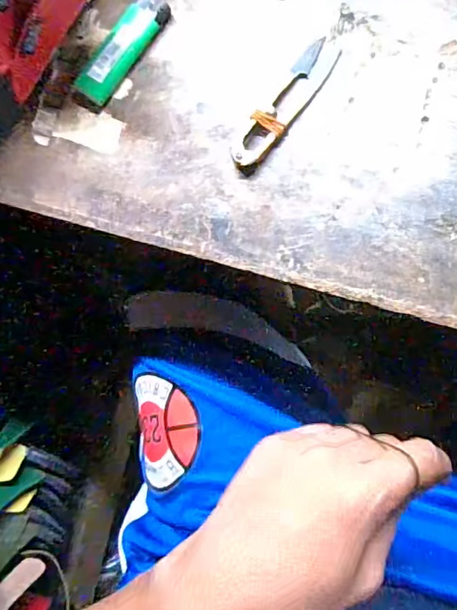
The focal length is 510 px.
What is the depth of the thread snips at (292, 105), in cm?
32.4
